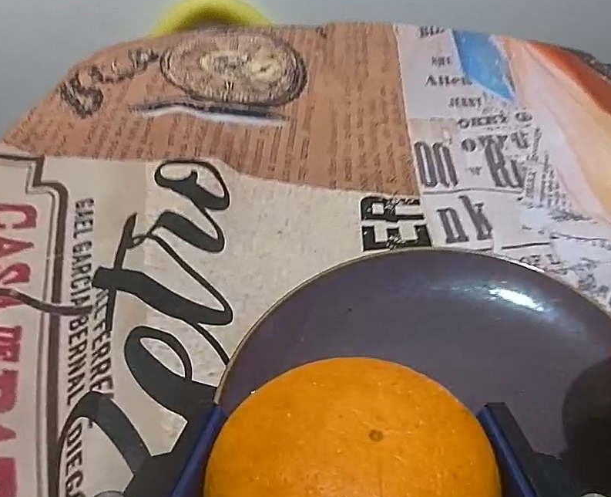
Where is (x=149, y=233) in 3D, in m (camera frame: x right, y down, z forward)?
(-0.087, -0.009, 0.255)

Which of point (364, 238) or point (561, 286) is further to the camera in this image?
point (364, 238)

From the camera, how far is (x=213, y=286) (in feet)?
0.797

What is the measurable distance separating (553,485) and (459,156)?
0.322 meters

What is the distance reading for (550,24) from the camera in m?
1.162

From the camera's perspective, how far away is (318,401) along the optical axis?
87mm

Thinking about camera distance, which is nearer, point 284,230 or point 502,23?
point 284,230

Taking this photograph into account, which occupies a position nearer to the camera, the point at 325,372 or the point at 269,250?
the point at 325,372

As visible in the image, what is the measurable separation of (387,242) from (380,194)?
0.174 ft

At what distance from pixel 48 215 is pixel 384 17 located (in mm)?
1095

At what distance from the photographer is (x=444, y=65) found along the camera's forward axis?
436mm

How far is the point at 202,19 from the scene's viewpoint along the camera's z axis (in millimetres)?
1032

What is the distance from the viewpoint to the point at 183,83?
35.9 cm

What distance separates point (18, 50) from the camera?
99.5 cm

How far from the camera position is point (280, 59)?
421 millimetres

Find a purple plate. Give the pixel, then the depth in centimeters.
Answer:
(429, 299), 21.6 centimeters

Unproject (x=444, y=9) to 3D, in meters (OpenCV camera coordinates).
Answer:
(0.357, -0.651, 1.124)

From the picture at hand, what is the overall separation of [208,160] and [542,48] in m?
0.384

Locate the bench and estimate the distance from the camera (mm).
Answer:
(276,152), 339 mm
